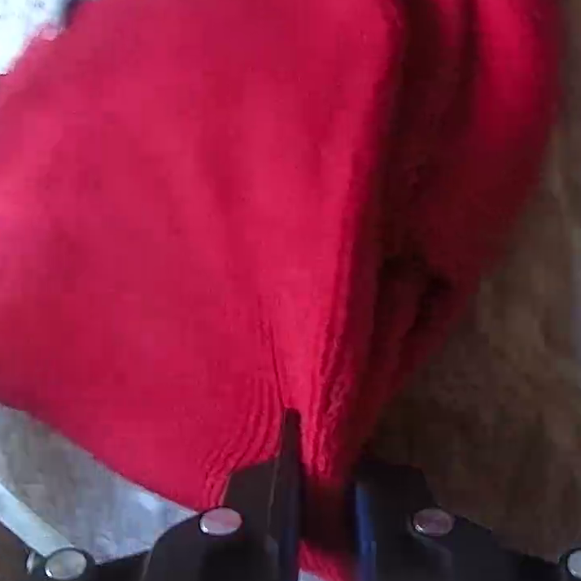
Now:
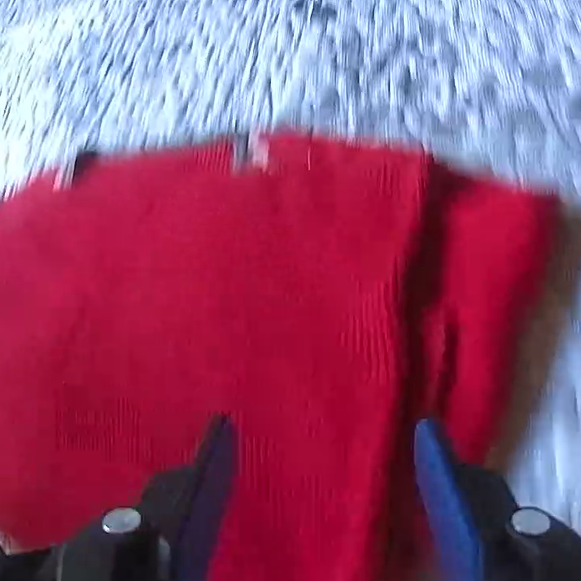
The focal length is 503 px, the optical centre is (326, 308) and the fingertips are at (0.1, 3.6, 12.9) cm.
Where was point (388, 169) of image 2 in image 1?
out of view
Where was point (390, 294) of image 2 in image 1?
out of view
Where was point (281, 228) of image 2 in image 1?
out of view
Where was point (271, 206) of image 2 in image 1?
out of view
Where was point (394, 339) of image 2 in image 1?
[388, 29]
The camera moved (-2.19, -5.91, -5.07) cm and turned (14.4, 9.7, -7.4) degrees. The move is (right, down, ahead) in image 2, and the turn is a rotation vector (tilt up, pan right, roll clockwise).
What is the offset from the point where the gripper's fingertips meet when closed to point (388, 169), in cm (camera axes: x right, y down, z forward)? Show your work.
Same point in image 1: out of view, so can't triangulate
Estimated depth ≈ 24.8 cm
Right of the camera ≈ 3.2 cm
Down from the camera ≈ -7.1 cm
Offset = (right, down, depth) - fingertips = (3.2, -7.1, 24.8) - (0.1, 3.6, 12.9) = (3.1, -10.7, 11.9) cm
Would closing now pinch that exact spot? no
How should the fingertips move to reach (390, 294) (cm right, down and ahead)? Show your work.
Same point in image 1: out of view, so can't triangulate
Estimated depth ≈ 21.8 cm
Right of the camera = (x - centre x) · depth / focal length = (390 - 326) · 21.8 / 503 = 2.8 cm
Down from the camera = (y - centre y) · depth / focal length = (294 - 308) · 21.8 / 503 = -0.6 cm
Offset = (right, down, depth) - fingertips = (2.8, -0.6, 21.8) - (0.1, 3.6, 12.9) = (2.7, -4.2, 8.9) cm
Would closing now pinch that exact spot? no
